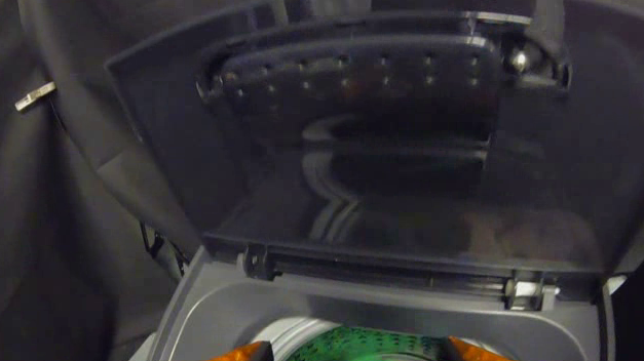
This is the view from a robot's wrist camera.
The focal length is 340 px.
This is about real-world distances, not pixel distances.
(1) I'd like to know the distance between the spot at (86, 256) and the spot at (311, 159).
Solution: 866 mm
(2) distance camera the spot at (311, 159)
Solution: 201 mm
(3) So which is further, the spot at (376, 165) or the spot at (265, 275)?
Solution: The spot at (265, 275)
